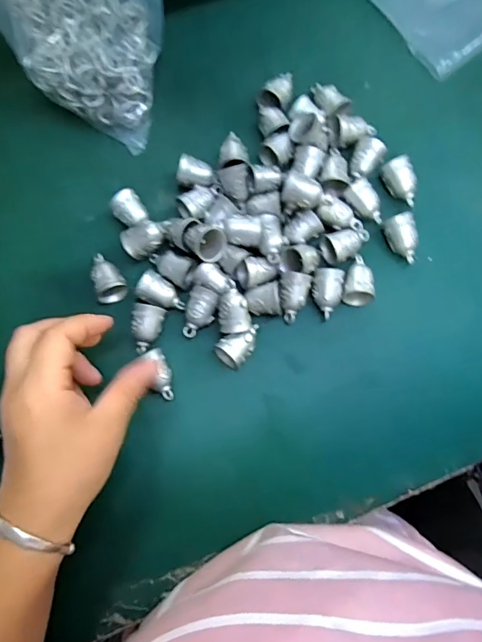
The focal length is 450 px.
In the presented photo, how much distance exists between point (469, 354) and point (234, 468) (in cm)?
20.7

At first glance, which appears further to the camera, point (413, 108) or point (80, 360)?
point (413, 108)

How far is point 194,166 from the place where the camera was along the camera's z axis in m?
0.36

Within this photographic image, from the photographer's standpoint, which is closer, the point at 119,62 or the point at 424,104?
the point at 119,62

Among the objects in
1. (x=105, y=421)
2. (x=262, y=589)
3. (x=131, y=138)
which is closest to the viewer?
(x=262, y=589)

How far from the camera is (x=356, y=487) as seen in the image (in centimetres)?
32.6

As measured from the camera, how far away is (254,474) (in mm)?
322

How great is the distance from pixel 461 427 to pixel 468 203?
183mm

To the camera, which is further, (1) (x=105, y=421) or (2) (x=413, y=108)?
(2) (x=413, y=108)

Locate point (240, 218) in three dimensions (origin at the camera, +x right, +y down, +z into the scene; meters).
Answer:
(-0.001, -0.077, 0.348)

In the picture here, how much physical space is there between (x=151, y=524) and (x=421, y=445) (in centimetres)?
20.8

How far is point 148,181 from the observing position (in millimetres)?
381

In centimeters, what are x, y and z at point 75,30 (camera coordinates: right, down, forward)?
(-12.7, -22.2, 35.9)

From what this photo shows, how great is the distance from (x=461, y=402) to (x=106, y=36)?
0.40m

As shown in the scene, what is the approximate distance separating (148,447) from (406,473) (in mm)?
192

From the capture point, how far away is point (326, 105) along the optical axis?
384mm

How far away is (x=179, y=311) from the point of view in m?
0.35

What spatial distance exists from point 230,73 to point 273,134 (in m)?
0.08

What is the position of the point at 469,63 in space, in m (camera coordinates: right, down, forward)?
(0.196, -0.220, 0.401)

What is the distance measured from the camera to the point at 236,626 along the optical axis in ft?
0.63

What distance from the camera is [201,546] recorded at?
1.041ft

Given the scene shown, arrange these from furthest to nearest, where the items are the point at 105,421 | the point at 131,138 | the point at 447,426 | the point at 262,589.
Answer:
the point at 131,138 > the point at 447,426 > the point at 105,421 > the point at 262,589

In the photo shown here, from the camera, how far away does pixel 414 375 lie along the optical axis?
35.0 centimetres
